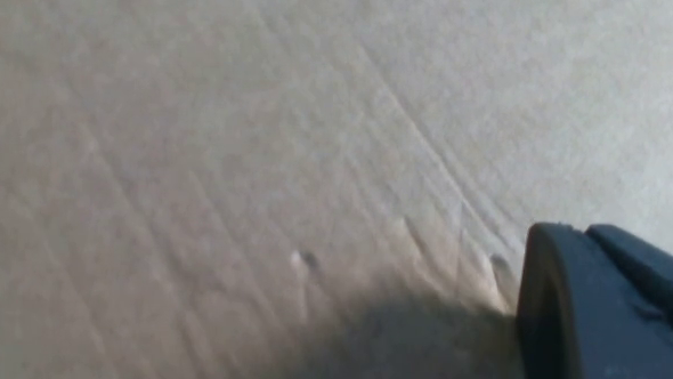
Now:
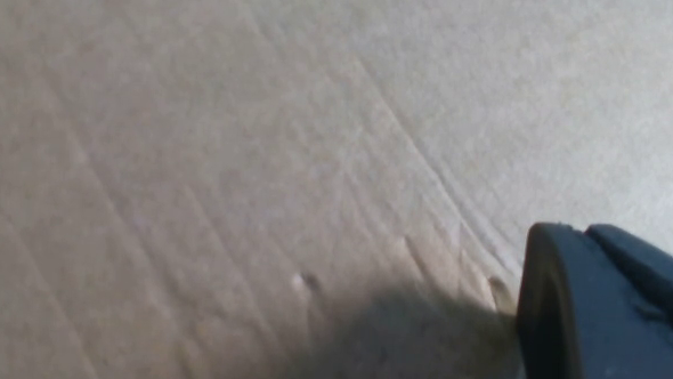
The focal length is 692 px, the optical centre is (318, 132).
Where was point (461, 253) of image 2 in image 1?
[462, 233]
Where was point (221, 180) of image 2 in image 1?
[224, 165]
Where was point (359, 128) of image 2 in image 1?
[361, 113]
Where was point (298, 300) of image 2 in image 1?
[295, 277]
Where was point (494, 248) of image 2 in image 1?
[495, 226]
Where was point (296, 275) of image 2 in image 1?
[294, 253]
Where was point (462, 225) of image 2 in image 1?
[463, 204]
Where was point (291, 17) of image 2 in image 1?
[296, 10]
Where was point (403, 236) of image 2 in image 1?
[402, 217]
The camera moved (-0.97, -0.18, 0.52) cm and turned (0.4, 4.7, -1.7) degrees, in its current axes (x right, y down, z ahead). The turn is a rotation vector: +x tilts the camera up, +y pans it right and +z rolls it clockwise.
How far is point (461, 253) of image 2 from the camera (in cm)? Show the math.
In image 1: (462, 233)
Lens distortion: small
With the camera's turn undone = (462, 233) rotated by (-0.4, -4.7, 1.7) degrees = (401, 240)
Shift in x = 401 - 461 = -60 px
Pixels from centre = 401 - 318 = 83 px
Depth = (focal length × move right - pixels from centre × move ahead) / shift = (692 × (-0.97) - 83 × 0.52) / (-60) = (-671.24 - 43.16) / (-60) = -714.4 / (-60) = 11.9 cm
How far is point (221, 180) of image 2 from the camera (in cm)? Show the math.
In image 1: (224, 165)
Lens distortion: small
With the camera's turn undone = (224, 165) rotated by (-0.4, -4.7, 1.7) degrees = (164, 167)
Shift in x = 164 - 221 = -57 px
Pixels from centre = 164 - 318 = -154 px
Depth = (focal length × move right - pixels from centre × move ahead) / shift = (692 × (-0.97) - (-154) × 0.52) / (-57) = (-671.24 - (-80.08)) / (-57) = -591.16 / (-57) = 10.4 cm
